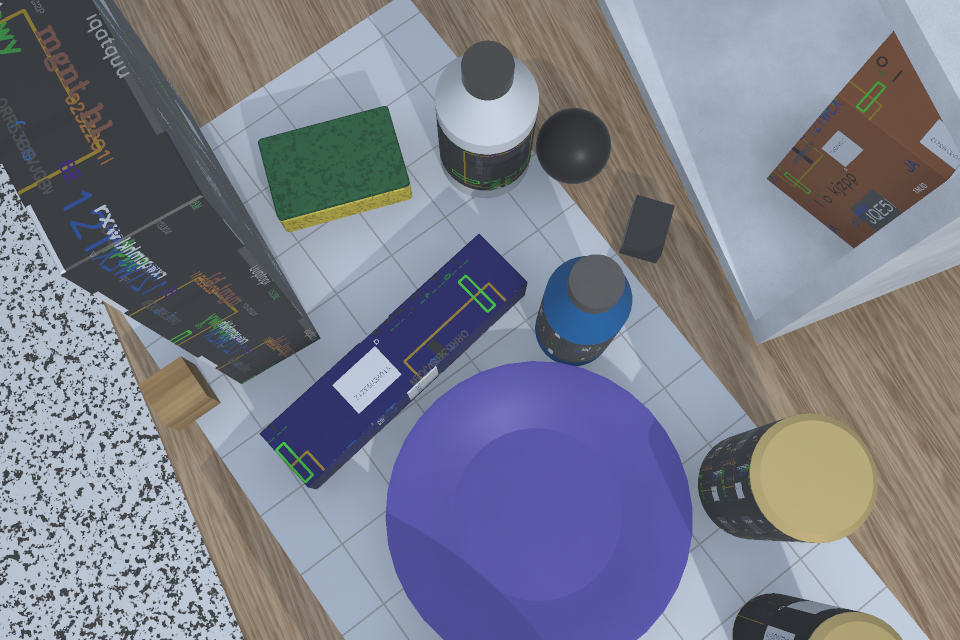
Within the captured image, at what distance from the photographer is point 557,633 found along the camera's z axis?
0.56 meters

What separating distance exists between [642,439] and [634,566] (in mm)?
78

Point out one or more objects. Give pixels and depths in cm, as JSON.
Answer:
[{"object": "plate", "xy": [539, 509], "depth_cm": 58.2}, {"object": "ball", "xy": [573, 146], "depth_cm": 58.9}]

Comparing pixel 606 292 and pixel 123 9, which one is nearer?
pixel 606 292

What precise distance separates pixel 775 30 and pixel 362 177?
30.8cm

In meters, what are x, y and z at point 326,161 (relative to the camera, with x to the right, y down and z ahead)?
(-0.101, -0.104, 0.604)

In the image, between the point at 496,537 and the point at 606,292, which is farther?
the point at 496,537

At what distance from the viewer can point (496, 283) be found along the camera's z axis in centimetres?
58.1

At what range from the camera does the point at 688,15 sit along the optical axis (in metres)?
0.65

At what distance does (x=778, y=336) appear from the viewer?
612 mm

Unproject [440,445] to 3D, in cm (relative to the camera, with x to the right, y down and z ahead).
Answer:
(-2.5, 7.9, 58.1)

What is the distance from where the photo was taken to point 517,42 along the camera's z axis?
65.8 centimetres

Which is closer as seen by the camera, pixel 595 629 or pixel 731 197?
pixel 595 629

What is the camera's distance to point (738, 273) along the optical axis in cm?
60.7

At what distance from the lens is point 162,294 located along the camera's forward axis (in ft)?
1.33

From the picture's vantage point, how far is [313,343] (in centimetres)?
60.9

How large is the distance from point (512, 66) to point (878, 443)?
1.107ft

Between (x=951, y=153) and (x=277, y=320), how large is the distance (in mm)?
380
